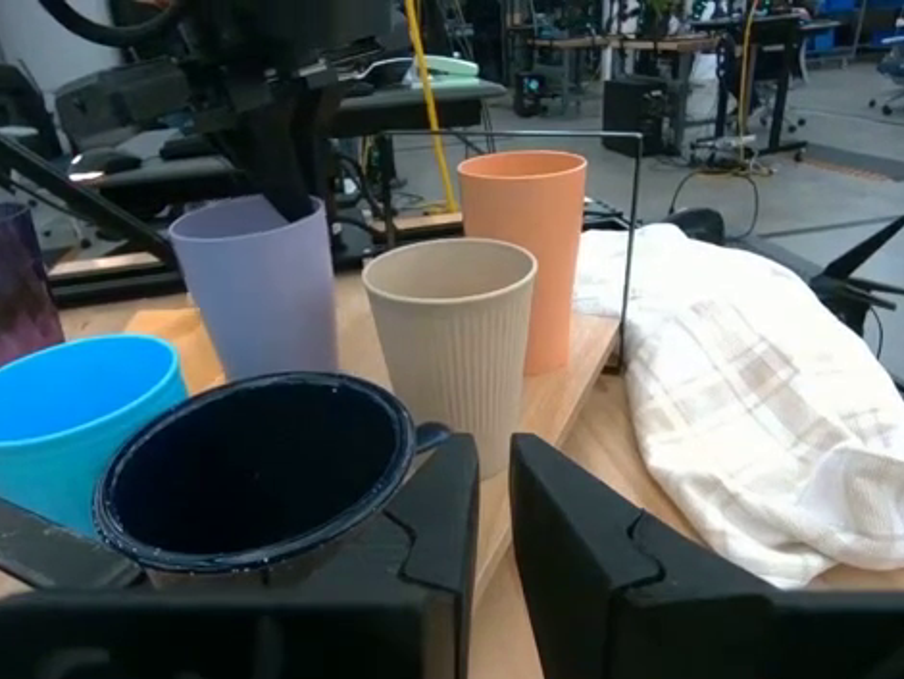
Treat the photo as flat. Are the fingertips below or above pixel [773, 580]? In the photo, the fingertips are above pixel [773, 580].
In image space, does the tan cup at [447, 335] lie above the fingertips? Yes.
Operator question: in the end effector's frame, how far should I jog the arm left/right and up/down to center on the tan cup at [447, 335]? It's 0.9 cm left and 3.3 cm down in the gripper's frame.
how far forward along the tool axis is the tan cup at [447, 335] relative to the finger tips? Around 15.7 cm forward.
